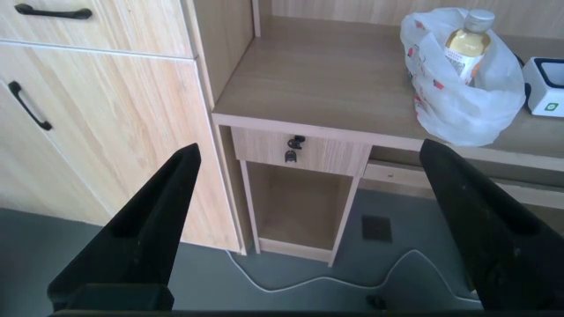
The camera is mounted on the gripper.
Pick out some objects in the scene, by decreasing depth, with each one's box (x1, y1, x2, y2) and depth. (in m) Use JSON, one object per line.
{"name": "light wooden cabinet", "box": [0, 85, 111, 225], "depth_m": 0.864}
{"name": "light wooden cabinet", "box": [0, 45, 239, 250], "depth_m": 0.612}
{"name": "wooden drawer unit", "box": [232, 128, 371, 176], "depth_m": 0.604}
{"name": "white electronic device", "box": [523, 57, 564, 117], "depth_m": 0.549}
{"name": "white plastic bag", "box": [401, 8, 525, 146], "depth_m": 0.480}
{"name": "clear plastic bottle", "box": [444, 9, 495, 85], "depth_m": 0.476}
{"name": "wooden drawer unit", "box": [0, 0, 194, 57], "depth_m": 0.447}

